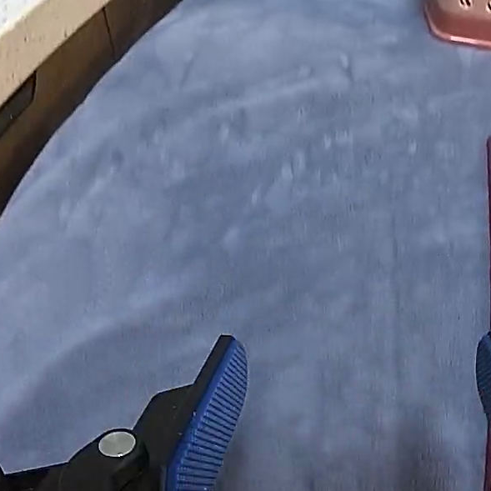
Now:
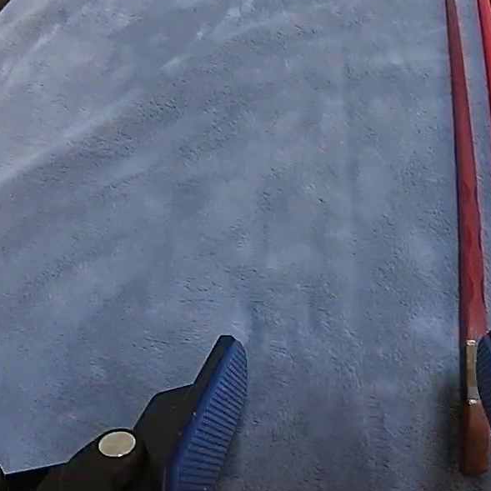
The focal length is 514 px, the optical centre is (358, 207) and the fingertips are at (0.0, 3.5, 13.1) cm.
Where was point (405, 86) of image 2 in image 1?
[448, 266]
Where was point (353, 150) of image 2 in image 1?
[399, 336]
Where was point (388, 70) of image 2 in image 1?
[433, 248]
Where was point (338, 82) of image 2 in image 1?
[386, 263]
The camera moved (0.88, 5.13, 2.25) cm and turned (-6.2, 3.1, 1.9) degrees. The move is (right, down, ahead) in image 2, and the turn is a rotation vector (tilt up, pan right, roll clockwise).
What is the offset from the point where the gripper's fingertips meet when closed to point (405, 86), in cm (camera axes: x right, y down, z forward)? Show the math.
Same point in image 1: (448, 266)
Lens distortion: small
Corrected for the turn = (448, 266) rotated by (6.2, -3.1, -1.9) degrees = (420, 207)
Shift in y = 207 - 86 = 121 px
Pixels from centre = 207 - 207 = 0 px
Depth = (focal length * move down - pixels from centre * move ahead) / shift = (514 * 5.13 - 0 * 2.25) / 121 = (2636.82 - 0) / 121 = 2636.82 / 121 = 21.8 cm
Right of the camera ≈ 2.0 cm
Down from the camera ≈ -5.3 cm
From the fingertips = (right, down, depth) - fingertips = (2.0, -5.3, 21.8) - (0.0, 3.5, 13.1) = (2.0, -8.8, 8.7) cm
Between the fingers? no
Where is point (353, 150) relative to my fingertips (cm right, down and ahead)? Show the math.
Same point in image 1: (399, 336)
Lens distortion: small
Corrected for the turn = (399, 336) rotated by (6.2, -3.1, -1.9) degrees = (374, 277)
Shift in y = 277 - 150 = 127 px
Pixels from centre = 277 - 207 = 70 px
Depth = (focal length * move down - pixels from centre * move ahead) / shift = (514 * 5.13 - 70 * 2.25) / 127 = (2636.82 - 157.5) / 127 = 2479.32 / 127 = 19.5 cm
Right of the camera = (x - centre x) * depth / focal length = (353 - 358) * 19.5 / 514 = -0.2 cm
Down from the camera = (y - centre y) * depth / focal length = (150 - 207) * 19.5 / 514 = -2.2 cm
From the fingertips = (right, down, depth) - fingertips = (-0.2, -2.2, 19.5) - (0.0, 3.5, 13.1) = (-0.2, -5.7, 6.4) cm
Between the fingers? no
